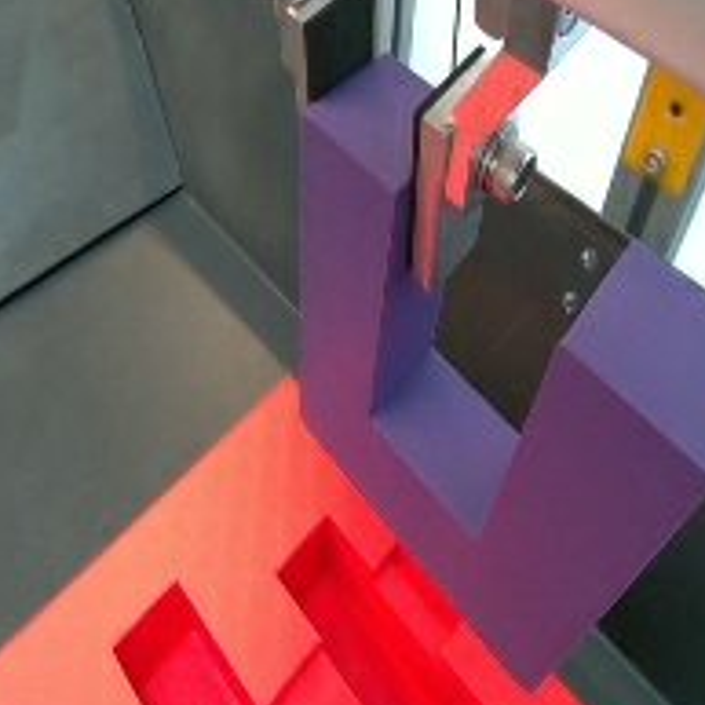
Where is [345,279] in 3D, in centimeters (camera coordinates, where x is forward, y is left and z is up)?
(14.7, 0.2, 1.4)

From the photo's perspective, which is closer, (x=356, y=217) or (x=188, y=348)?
(x=356, y=217)

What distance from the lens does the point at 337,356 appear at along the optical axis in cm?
16.7

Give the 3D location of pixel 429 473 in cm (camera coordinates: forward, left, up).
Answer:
(16.6, -2.2, -2.6)

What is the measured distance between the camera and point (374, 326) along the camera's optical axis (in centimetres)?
14.7

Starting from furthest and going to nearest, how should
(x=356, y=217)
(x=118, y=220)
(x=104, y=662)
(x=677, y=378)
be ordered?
1. (x=118, y=220)
2. (x=104, y=662)
3. (x=356, y=217)
4. (x=677, y=378)

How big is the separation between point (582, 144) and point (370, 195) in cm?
22.6

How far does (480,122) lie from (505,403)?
0.229 metres

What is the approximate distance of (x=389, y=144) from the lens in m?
0.127

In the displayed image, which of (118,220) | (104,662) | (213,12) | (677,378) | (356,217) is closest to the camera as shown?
(677,378)

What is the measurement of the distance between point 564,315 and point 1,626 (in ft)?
1.042

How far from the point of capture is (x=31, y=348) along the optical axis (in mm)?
397

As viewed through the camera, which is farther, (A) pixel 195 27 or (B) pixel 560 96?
(A) pixel 195 27

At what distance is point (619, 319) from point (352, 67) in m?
0.075

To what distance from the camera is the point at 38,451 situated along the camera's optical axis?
357 millimetres

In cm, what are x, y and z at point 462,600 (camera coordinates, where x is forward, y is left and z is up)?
(18.1, -3.5, -5.8)

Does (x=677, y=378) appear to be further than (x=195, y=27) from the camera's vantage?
No

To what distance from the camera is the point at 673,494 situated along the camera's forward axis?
102 mm

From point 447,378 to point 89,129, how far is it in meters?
0.387

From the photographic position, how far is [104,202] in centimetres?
45.2

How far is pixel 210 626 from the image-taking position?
0.256m

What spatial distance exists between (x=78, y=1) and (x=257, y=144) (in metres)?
0.190

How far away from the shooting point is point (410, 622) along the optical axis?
0.269m
